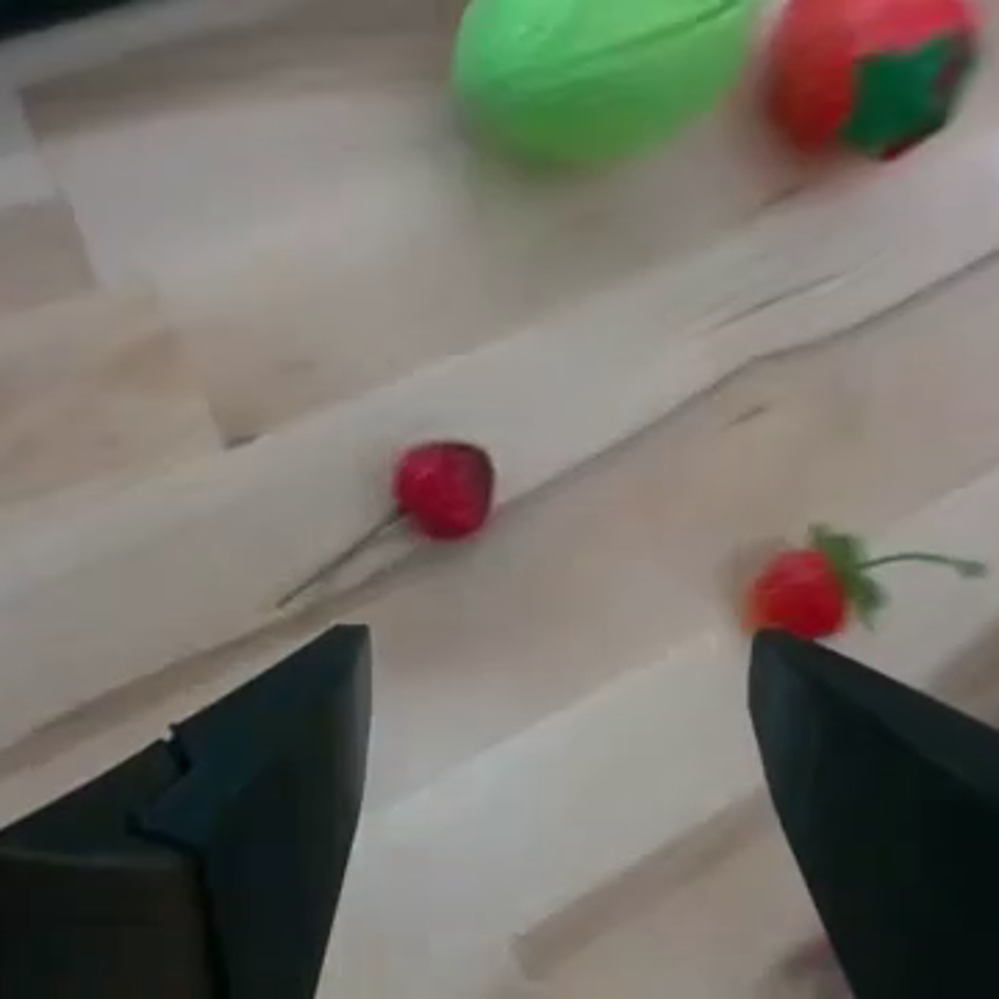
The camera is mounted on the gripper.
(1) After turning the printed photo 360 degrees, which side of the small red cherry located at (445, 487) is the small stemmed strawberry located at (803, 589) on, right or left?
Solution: Right.
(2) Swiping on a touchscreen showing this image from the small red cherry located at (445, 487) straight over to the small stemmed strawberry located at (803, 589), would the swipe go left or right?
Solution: Right.
